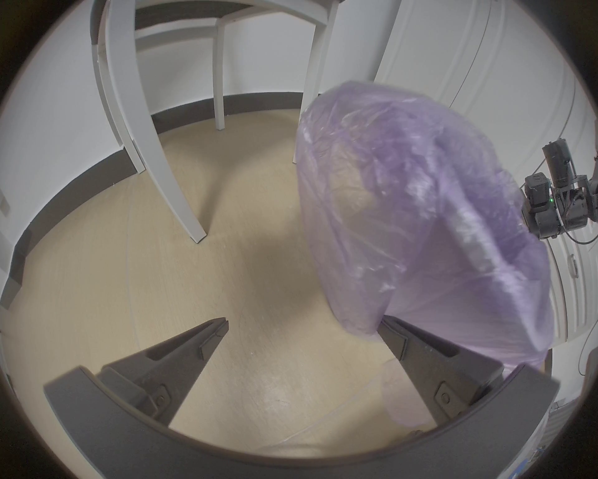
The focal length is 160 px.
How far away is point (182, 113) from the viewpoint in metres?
0.467

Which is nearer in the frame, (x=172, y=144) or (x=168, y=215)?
(x=168, y=215)

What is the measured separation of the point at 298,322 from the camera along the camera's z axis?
23.7 centimetres

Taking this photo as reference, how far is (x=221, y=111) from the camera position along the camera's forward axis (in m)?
0.453

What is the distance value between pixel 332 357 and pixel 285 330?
0.085 metres

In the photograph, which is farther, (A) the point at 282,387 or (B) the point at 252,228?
(B) the point at 252,228

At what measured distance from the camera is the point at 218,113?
45.0cm

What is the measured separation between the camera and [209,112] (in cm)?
53.1

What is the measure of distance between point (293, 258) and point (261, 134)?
487 mm

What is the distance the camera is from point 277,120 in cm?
60.6

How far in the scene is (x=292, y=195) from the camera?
0.373 m

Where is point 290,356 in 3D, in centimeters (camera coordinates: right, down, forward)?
(-1.1, 17.2, 20.8)

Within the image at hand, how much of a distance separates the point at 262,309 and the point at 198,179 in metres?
0.353

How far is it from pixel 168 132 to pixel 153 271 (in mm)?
636

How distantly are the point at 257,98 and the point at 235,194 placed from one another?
2.000ft

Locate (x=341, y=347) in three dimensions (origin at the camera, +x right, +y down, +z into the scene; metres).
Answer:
(0.068, 0.170, 0.224)

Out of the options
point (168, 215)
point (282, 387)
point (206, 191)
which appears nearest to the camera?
point (282, 387)

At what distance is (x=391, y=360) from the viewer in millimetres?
216

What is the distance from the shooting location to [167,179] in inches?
6.26

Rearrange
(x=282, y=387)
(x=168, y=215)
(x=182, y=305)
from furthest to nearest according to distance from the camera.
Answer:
1. (x=168, y=215)
2. (x=182, y=305)
3. (x=282, y=387)

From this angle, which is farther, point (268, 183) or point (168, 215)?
point (268, 183)

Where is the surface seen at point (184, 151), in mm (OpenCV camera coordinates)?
(-373, -289, 416)

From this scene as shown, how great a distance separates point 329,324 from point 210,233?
10.67 inches
